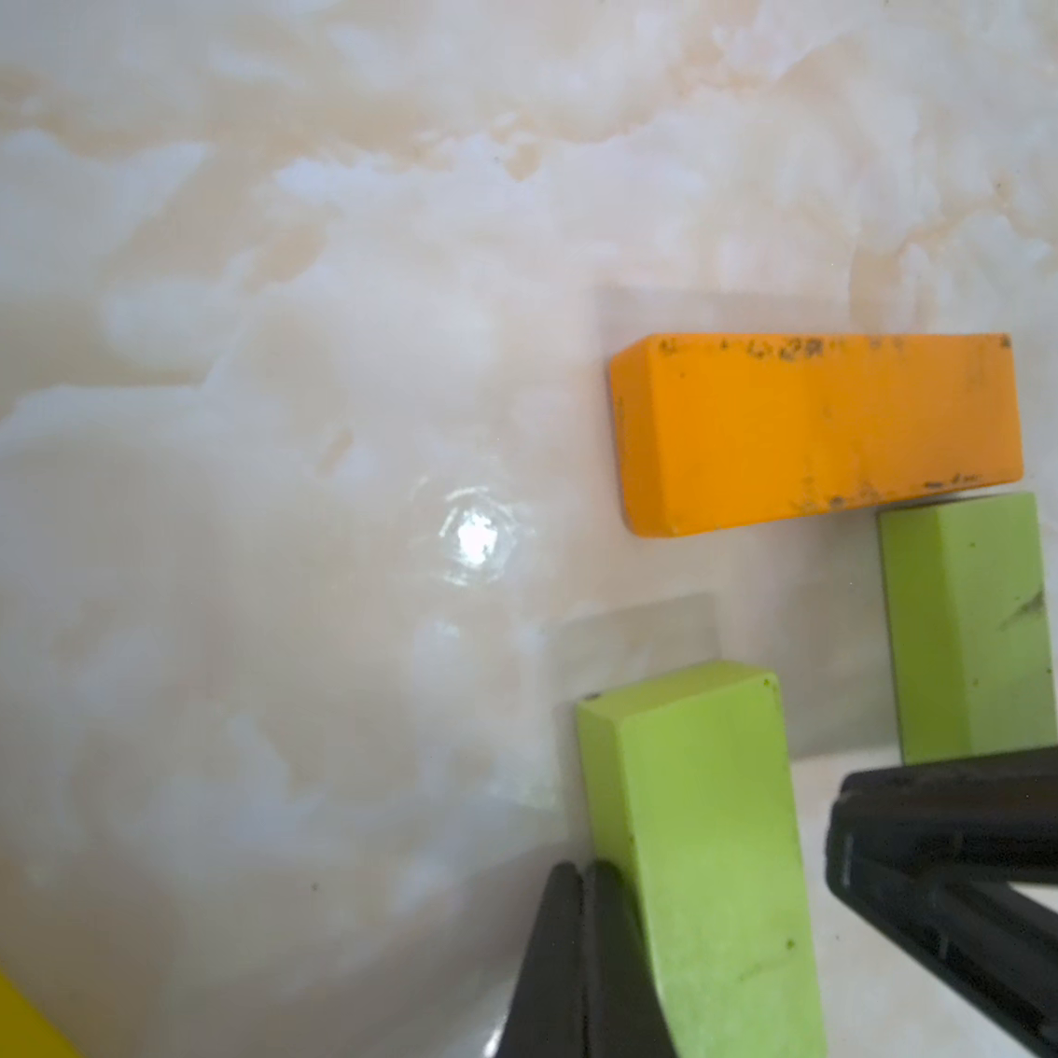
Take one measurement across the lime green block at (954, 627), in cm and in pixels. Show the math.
Physical size: about 3.2 cm
Edges: (889, 634), (1048, 618)
Apparent size = sqrt((1048 - 889)^2 + (634 - 618)^2) = 160 px
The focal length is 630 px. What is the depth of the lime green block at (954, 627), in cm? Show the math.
Depth = focal length * physical size / apparent size = 630 * 3.2 / 160 = 12.6 cm
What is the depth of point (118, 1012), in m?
0.074
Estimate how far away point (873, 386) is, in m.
0.109
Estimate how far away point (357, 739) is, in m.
0.086
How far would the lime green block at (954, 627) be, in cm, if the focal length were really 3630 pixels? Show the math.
Depth = focal length * physical size / apparent size = 3630 * 3.2 / 160 = 72.6 cm
